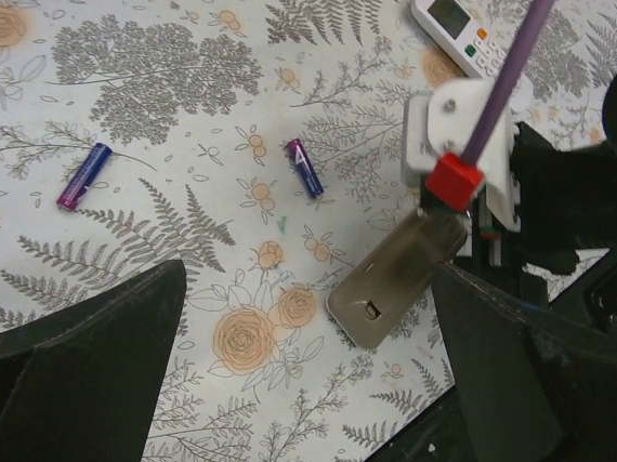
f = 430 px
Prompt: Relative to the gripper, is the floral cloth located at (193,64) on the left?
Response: yes

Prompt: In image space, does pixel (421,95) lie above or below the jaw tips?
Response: above

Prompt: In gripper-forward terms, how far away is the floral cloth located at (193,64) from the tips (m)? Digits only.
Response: 0.186

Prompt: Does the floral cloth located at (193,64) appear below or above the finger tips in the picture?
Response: above

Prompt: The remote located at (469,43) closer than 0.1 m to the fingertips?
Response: no

